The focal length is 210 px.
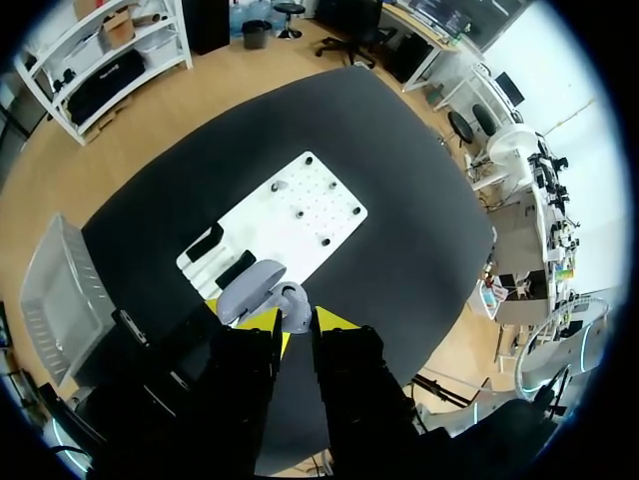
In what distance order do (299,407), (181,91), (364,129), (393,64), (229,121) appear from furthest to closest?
(393,64) → (181,91) → (364,129) → (229,121) → (299,407)

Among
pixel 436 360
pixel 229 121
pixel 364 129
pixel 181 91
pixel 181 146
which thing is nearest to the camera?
pixel 181 146

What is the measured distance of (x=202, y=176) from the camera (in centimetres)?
32.4

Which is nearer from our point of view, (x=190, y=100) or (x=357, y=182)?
(x=357, y=182)

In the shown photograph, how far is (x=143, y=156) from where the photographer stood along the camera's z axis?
101.3 centimetres

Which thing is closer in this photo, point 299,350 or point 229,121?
point 299,350

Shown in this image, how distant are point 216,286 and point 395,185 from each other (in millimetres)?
379

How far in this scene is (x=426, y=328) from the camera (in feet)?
1.168

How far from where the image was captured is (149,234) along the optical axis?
0.287m

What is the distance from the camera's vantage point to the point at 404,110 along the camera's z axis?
0.464 meters

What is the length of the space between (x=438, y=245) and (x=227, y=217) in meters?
0.424

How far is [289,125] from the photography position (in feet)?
1.229

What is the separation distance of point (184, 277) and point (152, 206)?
139 mm

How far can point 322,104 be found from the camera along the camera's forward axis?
0.403m

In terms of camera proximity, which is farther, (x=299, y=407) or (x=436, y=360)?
(x=436, y=360)

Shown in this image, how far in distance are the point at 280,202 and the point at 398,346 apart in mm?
346

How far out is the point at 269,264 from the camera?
113mm

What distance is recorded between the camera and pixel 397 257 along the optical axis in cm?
36.8

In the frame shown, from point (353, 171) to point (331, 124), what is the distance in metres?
0.115

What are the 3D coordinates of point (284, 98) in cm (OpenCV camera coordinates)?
(-4.6, -29.0, 38.7)

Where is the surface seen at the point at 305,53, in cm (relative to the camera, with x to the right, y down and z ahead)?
(-0.5, -169.2, 145.3)

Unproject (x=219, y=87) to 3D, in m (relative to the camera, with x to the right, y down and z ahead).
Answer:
(-0.644, -1.089, 1.204)

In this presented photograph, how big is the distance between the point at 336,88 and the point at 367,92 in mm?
90
